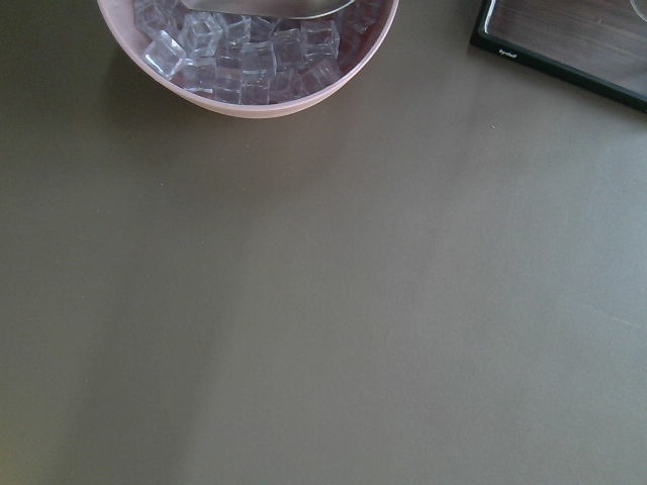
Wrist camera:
* **the spot at (259, 96) vs the spot at (423, 320) nearer:** The spot at (259, 96).
* **the spot at (180, 206) z-depth:** 37.5 centimeters.
* **viewer distance to the spot at (484, 72):** 40.7 centimeters.
